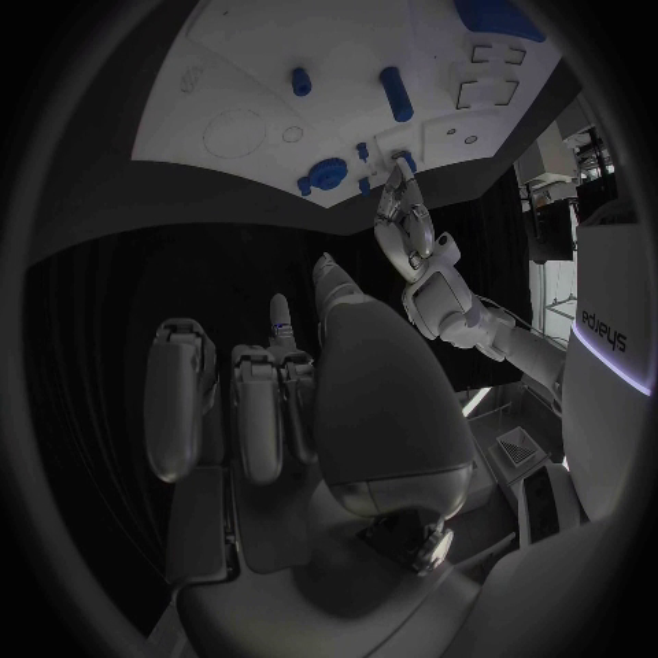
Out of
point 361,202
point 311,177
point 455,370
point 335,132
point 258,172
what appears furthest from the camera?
point 455,370

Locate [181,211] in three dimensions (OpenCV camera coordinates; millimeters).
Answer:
(-214, -139, 204)

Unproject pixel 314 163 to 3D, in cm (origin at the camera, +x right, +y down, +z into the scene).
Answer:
(-1.5, -19.0, 22.6)

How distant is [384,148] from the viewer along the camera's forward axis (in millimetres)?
204

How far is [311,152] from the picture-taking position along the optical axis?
0.20 metres

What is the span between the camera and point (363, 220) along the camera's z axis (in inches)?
24.71

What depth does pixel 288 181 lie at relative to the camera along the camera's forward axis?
251 millimetres

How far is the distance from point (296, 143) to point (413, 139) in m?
0.16

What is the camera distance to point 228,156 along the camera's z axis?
153 millimetres

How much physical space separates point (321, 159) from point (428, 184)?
319 millimetres

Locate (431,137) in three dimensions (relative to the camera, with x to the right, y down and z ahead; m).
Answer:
(0.149, -0.214, 0.180)

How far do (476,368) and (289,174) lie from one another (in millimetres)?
1617

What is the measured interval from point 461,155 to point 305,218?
0.38 metres

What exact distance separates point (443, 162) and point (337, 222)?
384mm

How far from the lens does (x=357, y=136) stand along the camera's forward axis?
18.4cm

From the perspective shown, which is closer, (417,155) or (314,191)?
(417,155)

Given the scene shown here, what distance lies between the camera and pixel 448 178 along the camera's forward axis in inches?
13.24

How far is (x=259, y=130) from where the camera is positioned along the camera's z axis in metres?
0.14

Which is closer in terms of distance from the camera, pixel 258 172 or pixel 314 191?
pixel 258 172

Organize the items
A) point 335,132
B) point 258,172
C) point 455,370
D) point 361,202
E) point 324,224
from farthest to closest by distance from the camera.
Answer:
1. point 455,370
2. point 324,224
3. point 361,202
4. point 258,172
5. point 335,132

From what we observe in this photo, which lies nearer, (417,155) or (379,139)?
(379,139)

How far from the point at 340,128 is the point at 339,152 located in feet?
0.16

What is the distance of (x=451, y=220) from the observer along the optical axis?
1.12 metres
